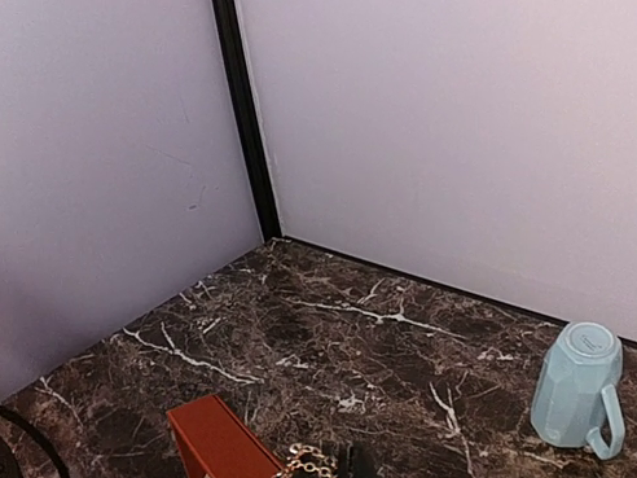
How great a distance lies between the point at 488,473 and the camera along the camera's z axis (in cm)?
35.7

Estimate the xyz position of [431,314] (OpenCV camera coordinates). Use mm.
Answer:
(154, 103, 587)

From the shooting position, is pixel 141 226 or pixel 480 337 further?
pixel 141 226

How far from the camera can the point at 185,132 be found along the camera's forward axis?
752mm

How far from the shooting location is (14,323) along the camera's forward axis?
58.2 cm

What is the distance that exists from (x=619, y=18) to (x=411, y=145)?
0.332 m

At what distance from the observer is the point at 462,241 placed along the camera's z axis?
0.612 metres

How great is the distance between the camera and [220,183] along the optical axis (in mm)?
830

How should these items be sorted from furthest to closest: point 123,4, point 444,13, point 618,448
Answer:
point 123,4 → point 444,13 → point 618,448

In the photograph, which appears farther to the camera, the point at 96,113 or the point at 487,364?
the point at 96,113

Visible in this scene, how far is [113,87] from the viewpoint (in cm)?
63.3

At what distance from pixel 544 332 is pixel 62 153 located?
0.731 meters

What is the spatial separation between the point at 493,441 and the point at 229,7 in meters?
0.781

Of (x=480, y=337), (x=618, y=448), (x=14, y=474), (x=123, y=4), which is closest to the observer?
(x=14, y=474)

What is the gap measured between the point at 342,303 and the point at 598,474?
0.420 meters

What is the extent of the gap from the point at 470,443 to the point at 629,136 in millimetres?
366

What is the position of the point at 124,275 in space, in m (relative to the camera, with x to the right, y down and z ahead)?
(-0.336, 0.063, 0.720)

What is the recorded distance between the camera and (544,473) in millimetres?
339

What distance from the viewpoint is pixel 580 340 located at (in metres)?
0.341

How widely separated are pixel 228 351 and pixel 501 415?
36.1 cm

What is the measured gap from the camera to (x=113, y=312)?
71.4cm

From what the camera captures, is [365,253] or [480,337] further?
[365,253]

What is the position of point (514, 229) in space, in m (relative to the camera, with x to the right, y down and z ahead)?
(0.258, -0.012, 0.545)
